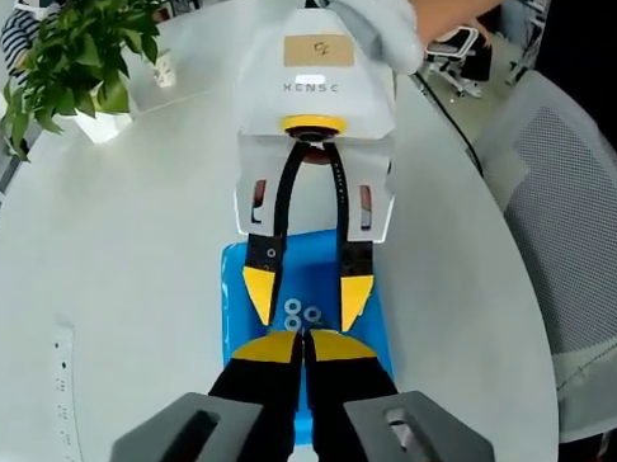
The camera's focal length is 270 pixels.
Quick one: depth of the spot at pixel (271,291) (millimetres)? about 169 mm
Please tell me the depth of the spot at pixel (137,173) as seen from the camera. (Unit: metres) about 0.359 m
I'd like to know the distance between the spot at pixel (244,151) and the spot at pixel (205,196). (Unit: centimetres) about 19.0 cm
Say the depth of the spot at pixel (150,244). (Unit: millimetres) about 293 mm
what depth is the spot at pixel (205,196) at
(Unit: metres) about 0.322 m
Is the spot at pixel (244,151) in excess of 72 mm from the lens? yes
